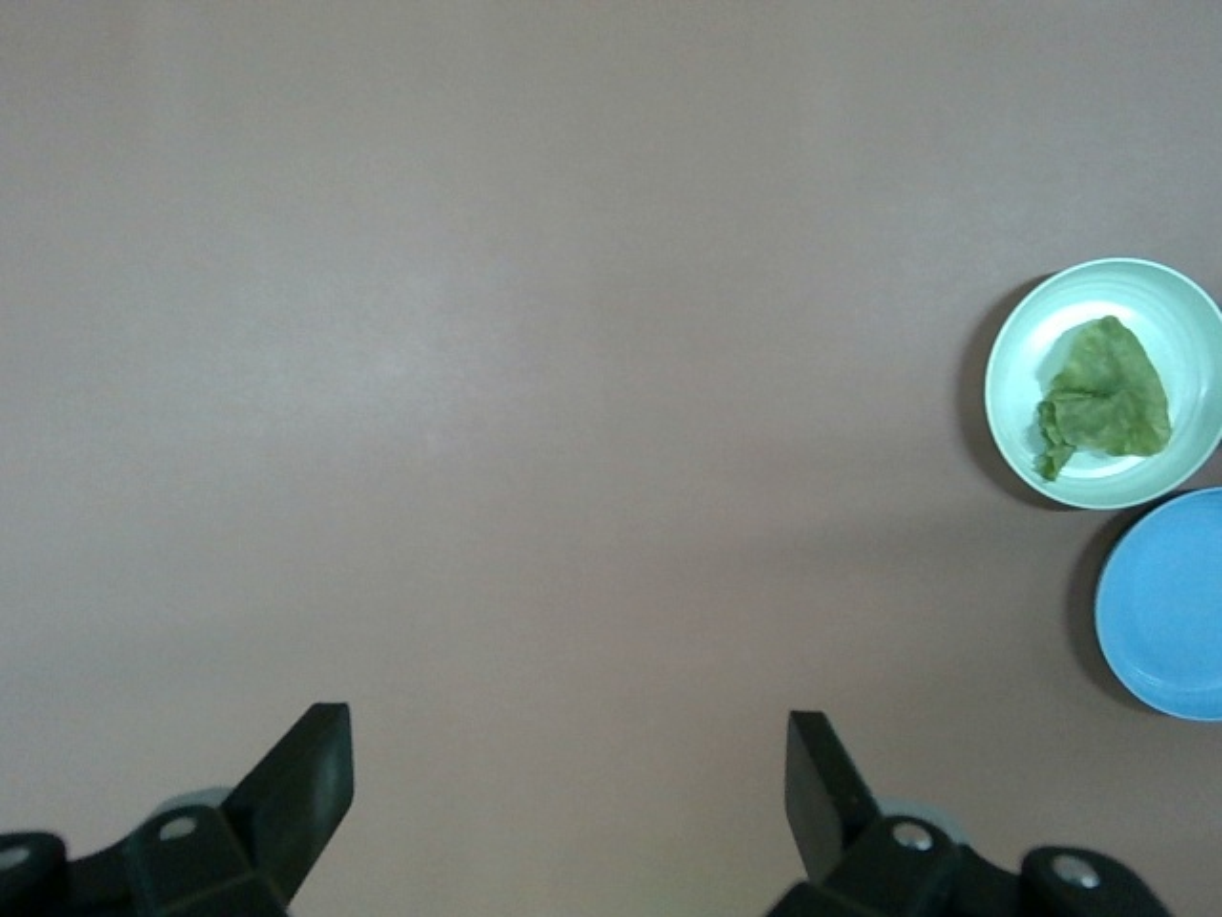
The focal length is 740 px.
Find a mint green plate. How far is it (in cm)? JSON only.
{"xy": [1173, 316], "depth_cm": 58.7}
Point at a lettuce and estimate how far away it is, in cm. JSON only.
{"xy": [1104, 402], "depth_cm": 58.2}
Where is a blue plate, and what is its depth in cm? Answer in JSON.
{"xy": [1159, 583], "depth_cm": 61.4}
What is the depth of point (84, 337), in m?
0.611
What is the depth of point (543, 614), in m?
0.632
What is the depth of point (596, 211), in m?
0.595
